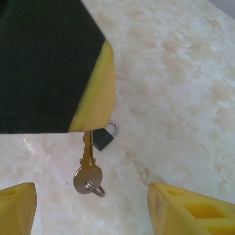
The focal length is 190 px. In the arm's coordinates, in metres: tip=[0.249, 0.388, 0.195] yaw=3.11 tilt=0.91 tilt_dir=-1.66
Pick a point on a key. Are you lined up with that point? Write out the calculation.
Key: pixel (87, 175)
Going straight down, the gripper lands at: (91, 193)
Error right in the picture ~ -0.002 m
Error up in the picture ~ 0.008 m
Picture right, in the arm's axes = (cos(yaw), sin(yaw)) = (cos(3.11), sin(3.11)) = (-1.000, 0.032)
Picture up, in the arm's axes = (-sin(yaw), cos(yaw)) = (-0.032, -1.000)
Move = error right * picture right + error up * picture up = -0.002 * (-1.000, 0.032) + 0.008 * (-0.032, -1.000) = (0.002, -0.008) m
New position = tip + move = (0.249, 0.388) + (0.002, -0.008) = (0.251, 0.380) m
Length of the move = sqrt(0.002**2 + (-0.008)**2) = 0.008 m
Lined up (within 0.02 m)? 0.008 < 0.02, so yes
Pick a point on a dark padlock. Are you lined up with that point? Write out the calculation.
Dark padlock: pixel (104, 138)
Going straight down, the gripper lands at: (91, 193)
Error right in the picture ~ 0.032 m
Error up in the picture ~ 0.091 m
Picture right, in the arm's axes = (cos(yaw), sin(yaw)) = (cos(3.11), sin(3.11)) = (-1.000, 0.032)
Picture up, in the arm's axes = (-sin(yaw), cos(yaw)) = (-0.032, -1.000)
Move = error right * picture right + error up * picture up = 0.032 * (-1.000, 0.032) + 0.091 * (-0.032, -1.000) = (-0.035, -0.090) m
New position = tip + move = (0.249, 0.388) + (-0.035, -0.090) = (0.214, 0.298) m
Length of the move = sqrt((-0.035)**2 + (-0.090)**2) = 0.097 m
Lined up (within 0.02 m)? 0.097 >= 0.02, so no
